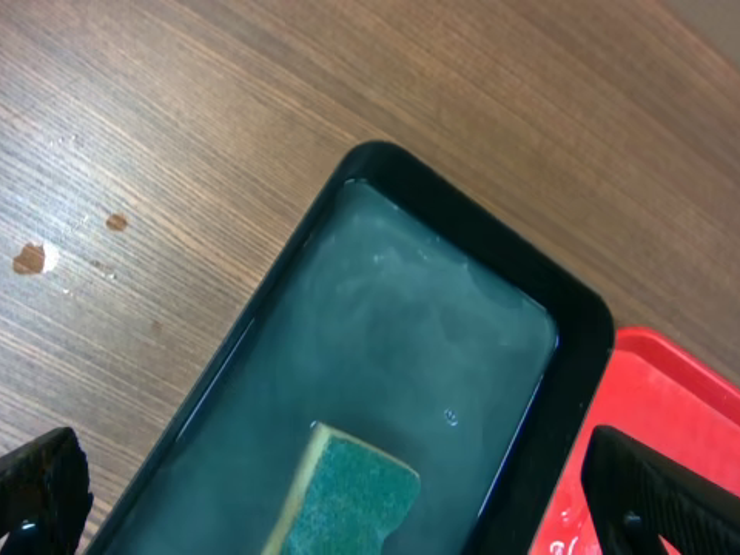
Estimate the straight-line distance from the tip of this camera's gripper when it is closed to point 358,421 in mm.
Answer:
183

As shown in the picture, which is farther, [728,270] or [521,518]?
[728,270]

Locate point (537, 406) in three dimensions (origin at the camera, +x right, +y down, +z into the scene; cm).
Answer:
(9.9, 7.7, 30.4)

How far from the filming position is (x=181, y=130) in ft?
0.88

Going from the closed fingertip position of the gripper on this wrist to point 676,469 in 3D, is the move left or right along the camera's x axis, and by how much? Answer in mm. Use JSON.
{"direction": "right", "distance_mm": 53}

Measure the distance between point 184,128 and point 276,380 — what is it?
0.478 ft

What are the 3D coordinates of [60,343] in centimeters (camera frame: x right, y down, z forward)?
(-14.9, 3.2, 23.1)

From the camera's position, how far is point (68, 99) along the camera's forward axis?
249 mm

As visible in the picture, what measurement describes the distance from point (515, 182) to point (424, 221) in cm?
7.8

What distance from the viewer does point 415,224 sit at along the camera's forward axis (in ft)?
0.99

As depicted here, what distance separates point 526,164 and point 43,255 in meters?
0.29

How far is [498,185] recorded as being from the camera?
33.2 centimetres

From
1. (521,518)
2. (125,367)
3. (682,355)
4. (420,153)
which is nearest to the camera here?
(125,367)

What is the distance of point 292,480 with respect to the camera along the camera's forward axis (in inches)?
10.04

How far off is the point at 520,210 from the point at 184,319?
0.22 meters

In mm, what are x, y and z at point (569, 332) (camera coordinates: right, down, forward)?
(121, 33, 313)

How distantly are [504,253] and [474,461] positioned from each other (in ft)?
0.40

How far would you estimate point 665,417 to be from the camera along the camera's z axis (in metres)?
0.34

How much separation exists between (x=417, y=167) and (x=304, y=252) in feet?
0.25

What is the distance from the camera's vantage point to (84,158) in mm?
247

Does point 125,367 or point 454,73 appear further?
point 454,73

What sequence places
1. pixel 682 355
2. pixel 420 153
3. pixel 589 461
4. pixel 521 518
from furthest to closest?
pixel 682 355
pixel 420 153
pixel 521 518
pixel 589 461

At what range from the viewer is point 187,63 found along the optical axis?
274 mm

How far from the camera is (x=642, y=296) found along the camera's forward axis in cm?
35.7

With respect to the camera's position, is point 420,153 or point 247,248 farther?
point 420,153

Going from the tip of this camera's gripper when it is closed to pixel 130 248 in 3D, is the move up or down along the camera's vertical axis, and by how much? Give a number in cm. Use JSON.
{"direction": "up", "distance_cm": 4.9}

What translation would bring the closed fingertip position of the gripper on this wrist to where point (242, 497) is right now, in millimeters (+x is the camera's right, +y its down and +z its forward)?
(-57, 77, 152)
